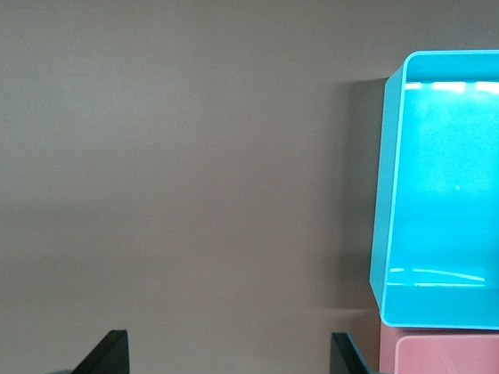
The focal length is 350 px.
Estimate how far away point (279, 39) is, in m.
0.448
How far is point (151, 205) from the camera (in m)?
0.512
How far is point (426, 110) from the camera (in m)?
0.460
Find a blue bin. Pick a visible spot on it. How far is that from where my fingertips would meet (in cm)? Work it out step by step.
Where the fingertips would meet: pixel (232, 340), depth ≈ 16.4 cm
Blue bin: pixel (455, 248), depth ≈ 50.0 cm
Ahead = object depth - fingertip depth = 50.0 - 16.4 = 33.6 cm
Right of the fingertips ≈ 30.3 cm
Down from the fingertips ≈ -1.0 cm
Total distance = √(ahead² + right² + down²) = √(33.6² + 30.3² + (-1.0)²) = 45.3 cm
